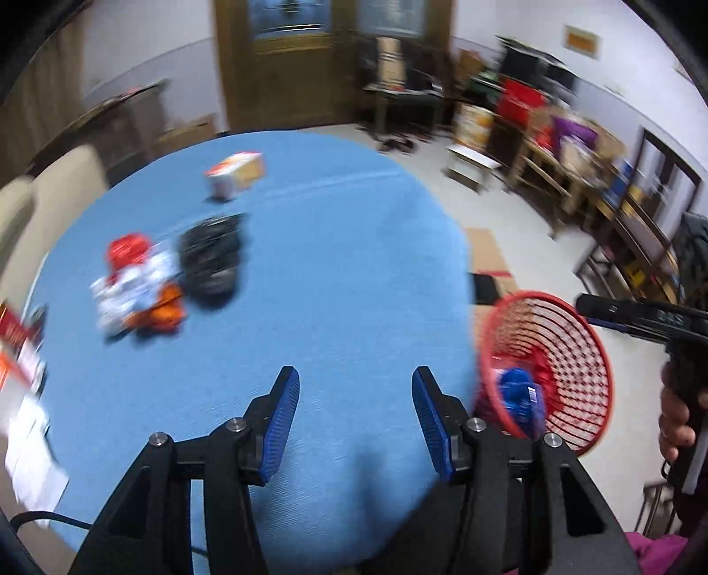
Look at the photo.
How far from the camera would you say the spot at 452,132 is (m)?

2.177 m

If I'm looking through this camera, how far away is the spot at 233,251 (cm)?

24.8 cm

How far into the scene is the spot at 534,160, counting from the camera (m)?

1.284 m

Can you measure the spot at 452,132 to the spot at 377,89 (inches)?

36.2 in

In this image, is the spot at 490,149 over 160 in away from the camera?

No

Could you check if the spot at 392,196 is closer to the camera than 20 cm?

No

